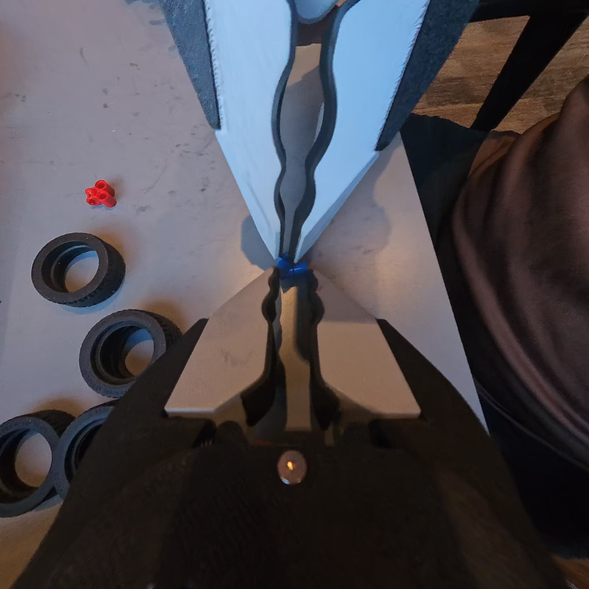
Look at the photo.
Checking the red connector at (100, 193) against the tabletop at (127, 95), the farther from the camera turns out to be the tabletop.
The tabletop at (127, 95) and the red connector at (100, 193) are 88mm apart.
The estimated depth of the spot at pixel (335, 171) from the camera is 99mm.
